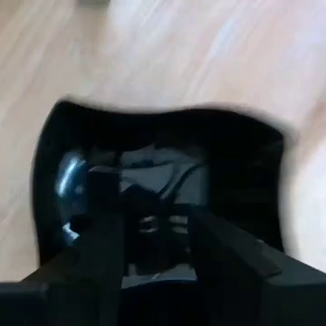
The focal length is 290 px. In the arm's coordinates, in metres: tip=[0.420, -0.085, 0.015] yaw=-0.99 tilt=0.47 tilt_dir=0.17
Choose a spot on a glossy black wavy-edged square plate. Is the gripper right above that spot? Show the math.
Glossy black wavy-edged square plate: pixel (223, 155)
Where the gripper would land: (147, 215)
Error right in the image ≈ 0.034 m
Error up in the image ≈ 0.025 m
Image right, in the arm's axes = (cos(yaw), sin(yaw)) = (cos(-0.99), sin(-0.99)) = (0.549, -0.836)
Image up, in the arm's axes = (-sin(yaw), cos(yaw)) = (0.836, 0.549)
Move = error right * image right + error up * image up = 0.034 * (0.549, -0.836) + 0.025 * (0.836, 0.549) = (0.040, -0.015) m
Goal = tip + move = (0.420, -0.085) + (0.040, -0.015) = (0.460, -0.100) m
Distance to move = sqrt(0.040^2 + (-0.015)^2) = 0.043 m
Lined up (within 0.02 m)? 0.043 >= 0.02, so no
